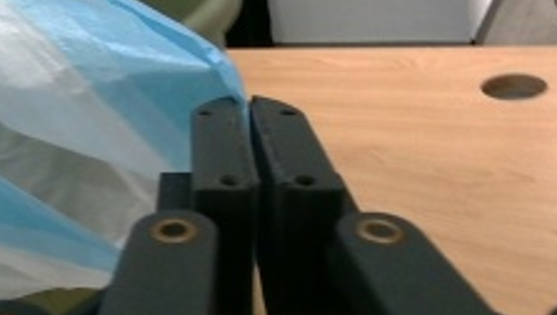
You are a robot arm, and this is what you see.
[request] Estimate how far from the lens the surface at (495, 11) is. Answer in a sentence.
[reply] The surface at (495, 11) sits about 215.6 centimetres away.
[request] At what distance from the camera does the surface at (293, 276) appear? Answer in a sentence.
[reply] I'd estimate 8.4 centimetres.
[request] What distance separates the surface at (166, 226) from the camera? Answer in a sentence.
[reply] The depth is 7.3 centimetres.
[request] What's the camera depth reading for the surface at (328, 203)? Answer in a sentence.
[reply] The camera is 8.1 centimetres from the surface at (328, 203).
